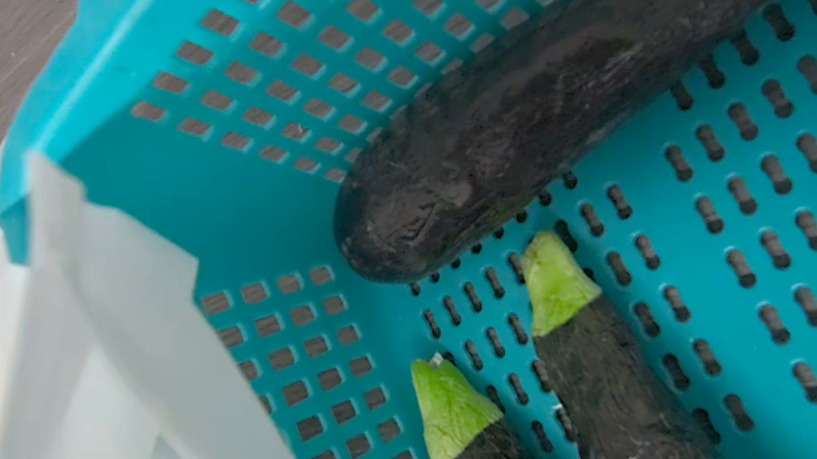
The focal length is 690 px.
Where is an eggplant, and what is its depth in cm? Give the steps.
Pixel: (507, 121)
Opposite edges: (561, 7), (636, 110)
Size in the image = √((636 − 561)² + (110 − 7)²) = 127 px
Real size ≈ 3.0 cm
Distance = focal length × real size / size in the image = 690 × 3.0 / 127 = 16.3 cm
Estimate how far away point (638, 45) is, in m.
0.163
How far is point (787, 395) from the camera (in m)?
0.176
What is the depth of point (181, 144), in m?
0.187
